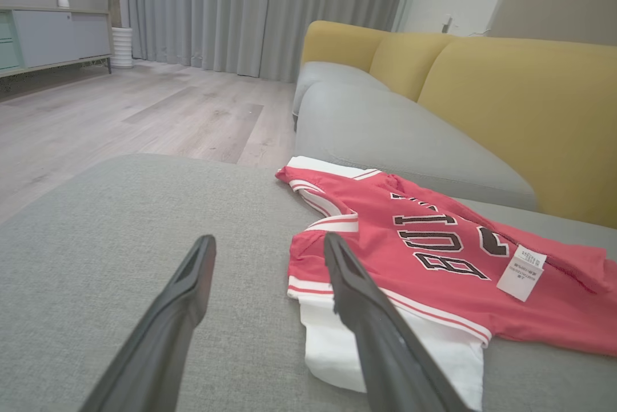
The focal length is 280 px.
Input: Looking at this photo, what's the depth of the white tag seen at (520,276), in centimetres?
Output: 24.5 cm.
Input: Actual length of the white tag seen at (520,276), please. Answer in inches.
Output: 1.8 in.
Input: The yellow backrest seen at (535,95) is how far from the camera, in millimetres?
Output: 754 mm.
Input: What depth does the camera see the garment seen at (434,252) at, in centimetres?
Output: 28.6 cm.
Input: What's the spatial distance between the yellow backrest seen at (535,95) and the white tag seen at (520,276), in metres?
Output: 0.840 m.
